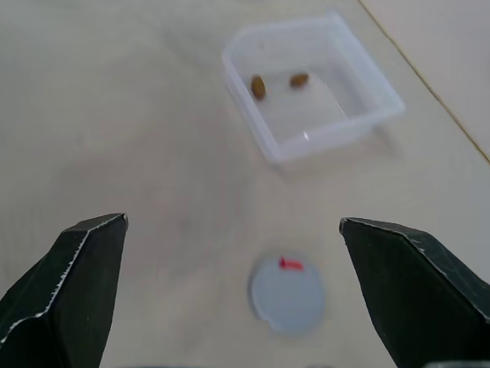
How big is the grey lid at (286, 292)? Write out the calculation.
Real size: about 5.0 cm
Edge pixels: (286, 253), (286, 333)
Size in the image = 333 - 253 = 80 px
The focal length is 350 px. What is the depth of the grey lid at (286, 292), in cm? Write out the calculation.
Distance from the camera = focal length * real size / size in the image = 350 * 5.0 / 80 = 21.9 cm
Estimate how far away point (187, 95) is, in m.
0.277
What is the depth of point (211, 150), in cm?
25.7
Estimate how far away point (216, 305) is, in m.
0.206
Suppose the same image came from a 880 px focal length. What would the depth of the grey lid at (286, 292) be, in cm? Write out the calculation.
Distance from the camera = focal length * real size / size in the image = 880 * 5.0 / 80 = 55.0 cm
